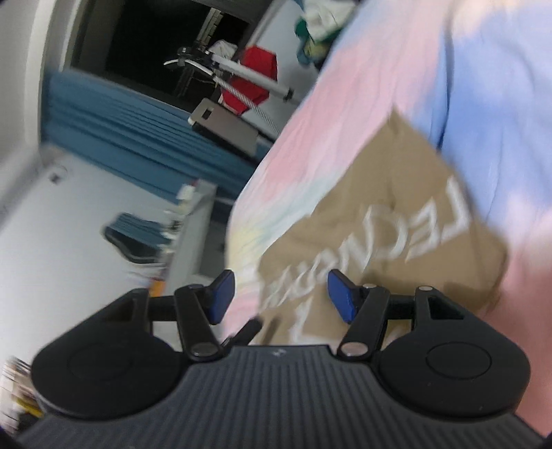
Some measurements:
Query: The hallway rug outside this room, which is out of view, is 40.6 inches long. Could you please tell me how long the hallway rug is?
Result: The hallway rug is 40.6 inches long.
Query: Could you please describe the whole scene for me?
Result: This is a tilted, wide-angle view of an indoor room, with black gripper parts along the bottom edge. A tan item lies on a large spread of soft, pastel-coloured fabric. Behind it are a blue hanging panel that looks like a curtain, a dark area, something red and some pale, blurry shapes.
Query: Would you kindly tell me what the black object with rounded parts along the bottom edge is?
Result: It appears to be the gripper that belongs to the robot or hand-held device carrying the camera.
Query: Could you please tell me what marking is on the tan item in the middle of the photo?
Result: It has large white lettering on it.
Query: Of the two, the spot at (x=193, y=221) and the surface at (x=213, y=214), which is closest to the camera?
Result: The spot at (x=193, y=221) is the nearer one.
